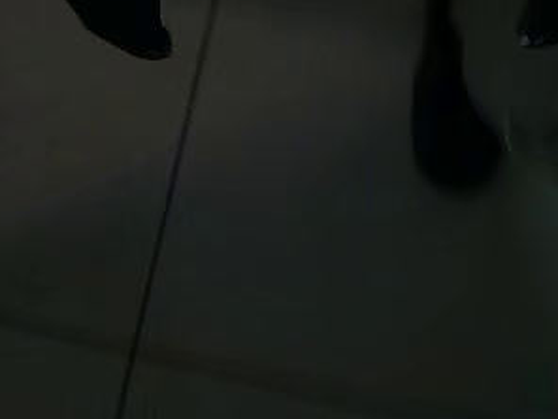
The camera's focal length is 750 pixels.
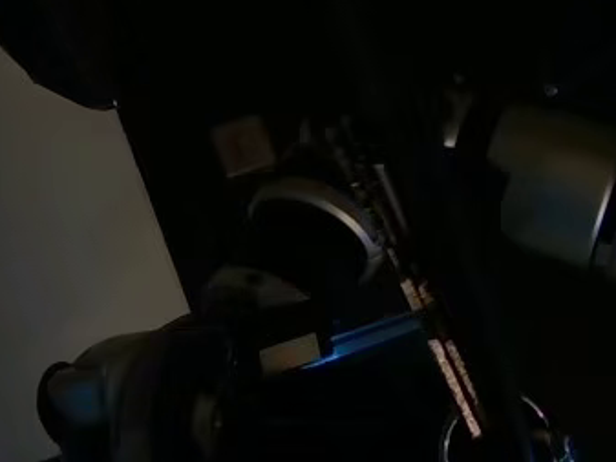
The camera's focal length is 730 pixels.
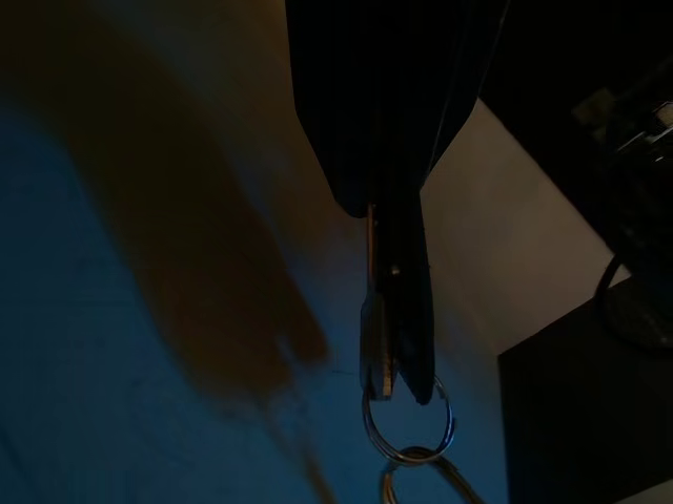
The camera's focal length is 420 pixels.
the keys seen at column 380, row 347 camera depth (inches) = 2.9
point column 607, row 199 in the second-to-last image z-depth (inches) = 11.6
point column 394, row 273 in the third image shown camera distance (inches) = 2.8
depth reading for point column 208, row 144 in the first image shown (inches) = 23.9
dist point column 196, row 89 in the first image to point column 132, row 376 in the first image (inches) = 9.3
